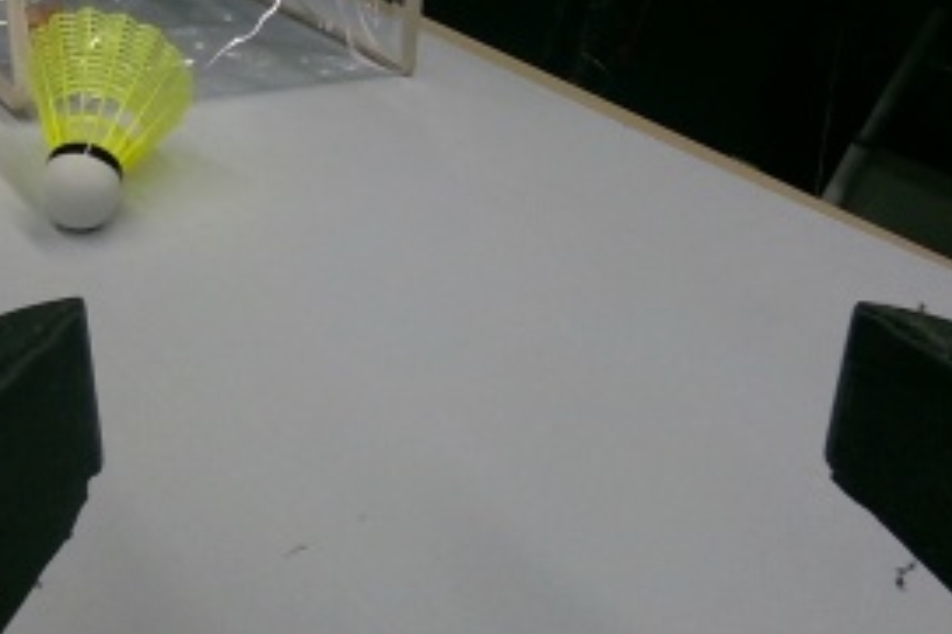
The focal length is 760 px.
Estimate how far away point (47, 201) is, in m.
0.26
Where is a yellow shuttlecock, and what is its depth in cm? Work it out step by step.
Location: (113, 78)
Edges: (40, 119), (176, 119)
Apparent size = 176 - 40 = 136 px
Real size ~ 5.1 cm
Distance = focal length * real size / apparent size = 760 * 5.1 / 136 = 28.5 cm
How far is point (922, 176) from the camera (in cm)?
133.1
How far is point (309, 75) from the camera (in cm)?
45.5
